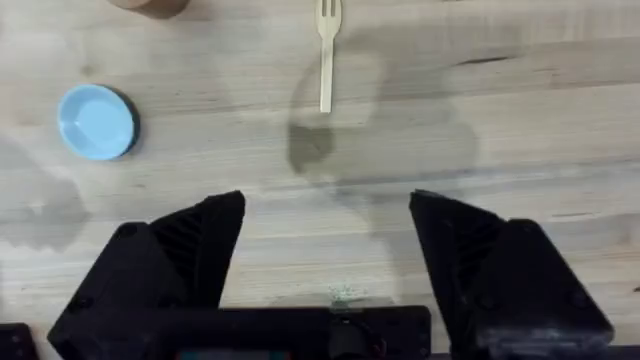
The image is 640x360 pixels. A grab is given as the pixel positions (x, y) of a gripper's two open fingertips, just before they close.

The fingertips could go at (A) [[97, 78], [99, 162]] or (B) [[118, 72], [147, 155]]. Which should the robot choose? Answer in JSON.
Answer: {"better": "A", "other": "slips"}

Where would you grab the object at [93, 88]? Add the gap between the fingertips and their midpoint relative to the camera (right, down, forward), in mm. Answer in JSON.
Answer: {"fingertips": [[87, 79], [114, 162]], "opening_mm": 90, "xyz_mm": [-237, -56, 389]}

